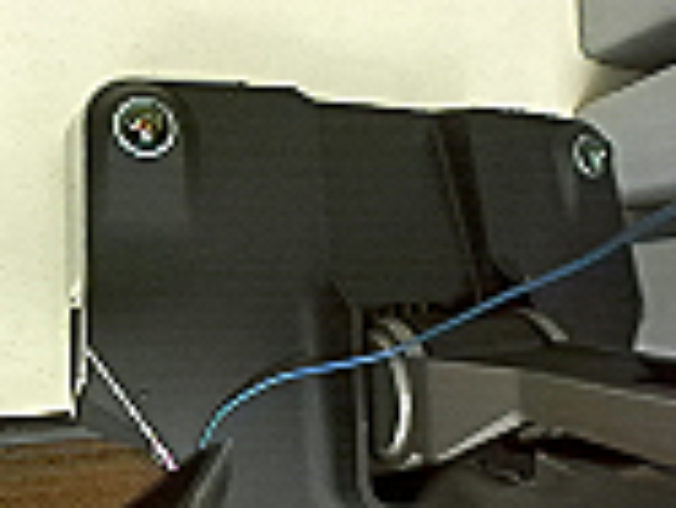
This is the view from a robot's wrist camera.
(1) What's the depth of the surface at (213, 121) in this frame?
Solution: Somewhere near 17.9 inches.
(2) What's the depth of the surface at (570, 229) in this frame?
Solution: Somewhere near 24.3 inches.
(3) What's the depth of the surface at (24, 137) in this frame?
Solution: Somewhere near 24.9 inches.
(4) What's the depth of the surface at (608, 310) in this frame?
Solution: Somewhere near 24.4 inches.
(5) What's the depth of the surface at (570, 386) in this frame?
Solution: Somewhere near 11.5 inches.
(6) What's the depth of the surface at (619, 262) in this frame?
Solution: Somewhere near 25.4 inches.
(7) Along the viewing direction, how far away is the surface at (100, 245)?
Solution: Its depth is about 15.7 inches.
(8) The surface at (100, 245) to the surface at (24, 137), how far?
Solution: It's about 14.1 inches.
